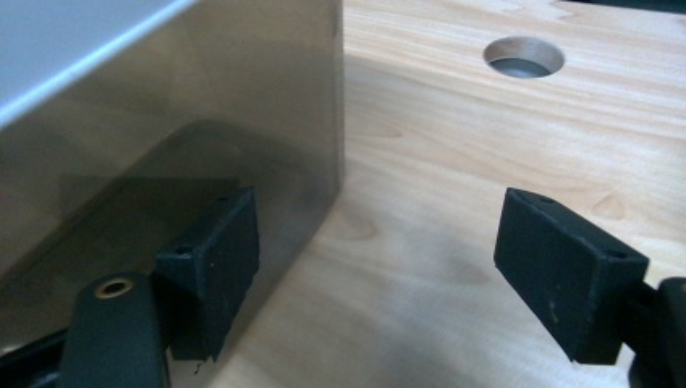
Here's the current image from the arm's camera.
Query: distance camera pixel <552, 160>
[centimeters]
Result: Roughly 17.8 centimeters.
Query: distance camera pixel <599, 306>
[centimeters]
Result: Roughly 6.7 centimeters.
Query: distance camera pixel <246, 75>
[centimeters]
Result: Roughly 10.1 centimeters.
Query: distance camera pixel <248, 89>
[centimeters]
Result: Roughly 10.4 centimeters.
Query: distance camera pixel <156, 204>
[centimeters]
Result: Roughly 7.6 centimeters.
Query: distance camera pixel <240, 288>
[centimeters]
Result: Roughly 8.3 centimeters.
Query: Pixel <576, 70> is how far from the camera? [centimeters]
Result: Roughly 21.9 centimeters.
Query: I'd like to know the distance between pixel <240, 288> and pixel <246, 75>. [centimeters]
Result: Roughly 6.0 centimeters.
